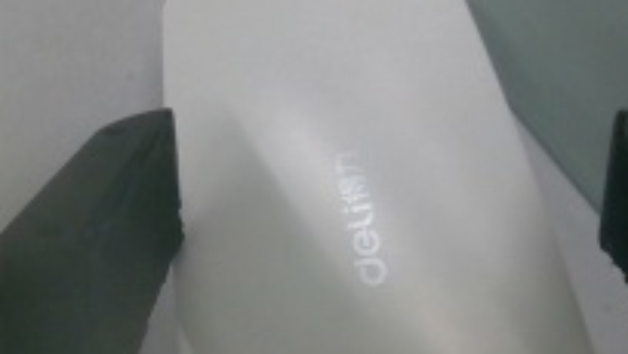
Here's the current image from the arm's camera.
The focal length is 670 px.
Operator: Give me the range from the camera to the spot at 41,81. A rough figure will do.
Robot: 16cm.
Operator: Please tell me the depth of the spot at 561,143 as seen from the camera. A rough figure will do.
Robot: 14cm.
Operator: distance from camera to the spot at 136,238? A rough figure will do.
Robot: 8cm.
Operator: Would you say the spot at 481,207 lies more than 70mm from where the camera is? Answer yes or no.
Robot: Yes.
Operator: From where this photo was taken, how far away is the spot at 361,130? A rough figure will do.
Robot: 11cm.
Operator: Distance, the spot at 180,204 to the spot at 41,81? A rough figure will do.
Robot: 8cm.
